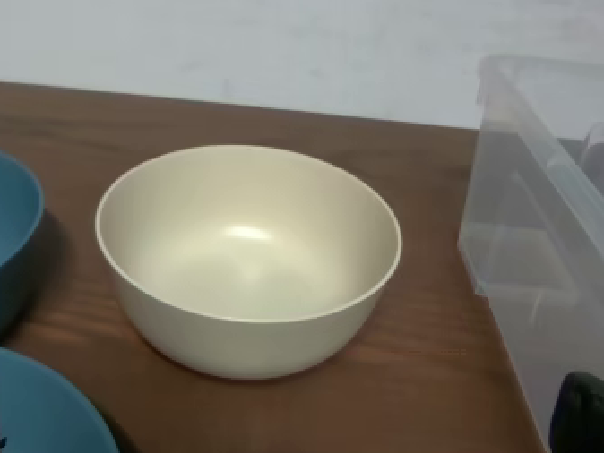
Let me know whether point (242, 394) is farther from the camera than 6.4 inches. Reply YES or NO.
YES
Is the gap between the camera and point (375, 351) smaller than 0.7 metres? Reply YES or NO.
YES
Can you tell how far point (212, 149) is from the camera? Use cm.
Roughly 37.5 centimetres.
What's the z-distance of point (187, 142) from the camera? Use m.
0.523 metres from the camera.
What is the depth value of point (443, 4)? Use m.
The depth is 0.548 metres.
